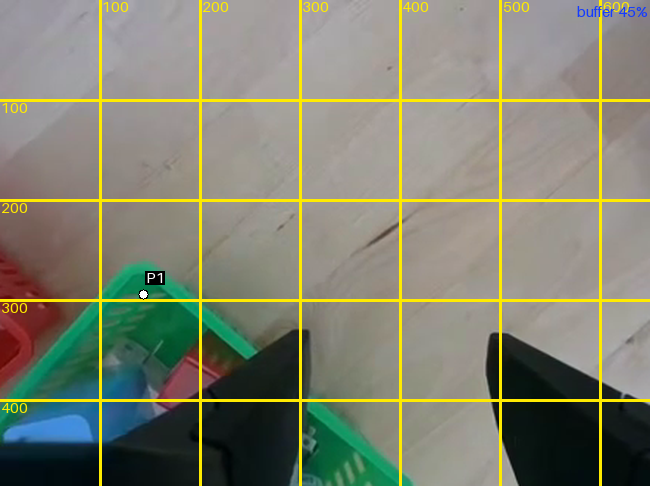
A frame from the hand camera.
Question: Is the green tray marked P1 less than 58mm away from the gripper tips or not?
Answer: no

